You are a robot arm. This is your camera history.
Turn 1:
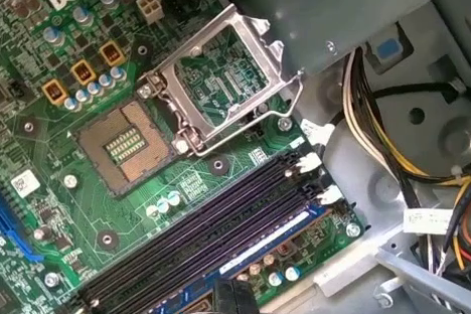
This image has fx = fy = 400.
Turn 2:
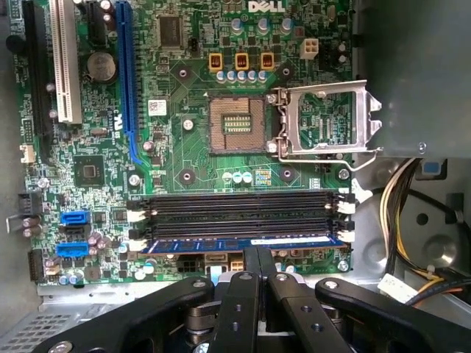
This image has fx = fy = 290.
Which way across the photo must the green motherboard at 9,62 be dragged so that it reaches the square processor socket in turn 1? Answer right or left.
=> Right
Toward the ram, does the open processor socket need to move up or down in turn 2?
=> Down
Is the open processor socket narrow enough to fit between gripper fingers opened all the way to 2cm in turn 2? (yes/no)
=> No
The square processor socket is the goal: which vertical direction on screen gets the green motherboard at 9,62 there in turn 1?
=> Down
